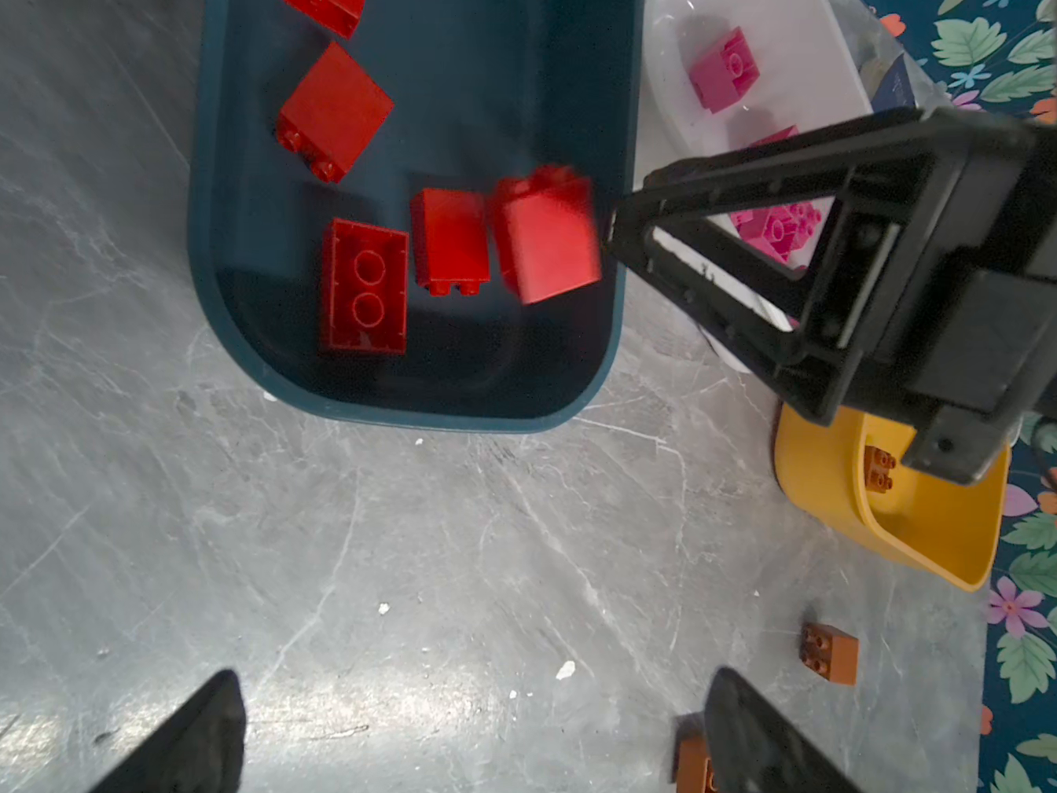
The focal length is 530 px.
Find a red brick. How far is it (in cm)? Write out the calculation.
Location: (546, 237)
Endpoints: (499, 242), (595, 223)
Size in pixels = sqrt((595 - 499)^2 + (242 - 223)^2) = 98 px
Actual size ≈ 3.9 cm
Depth = focal length * actual size / size in pixels = 530 * 3.9 / 98 = 21.1 cm
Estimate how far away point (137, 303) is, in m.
0.19
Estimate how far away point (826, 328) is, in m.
0.14
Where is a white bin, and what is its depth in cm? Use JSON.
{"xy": [678, 21], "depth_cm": 33.0}
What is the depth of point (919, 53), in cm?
52.9
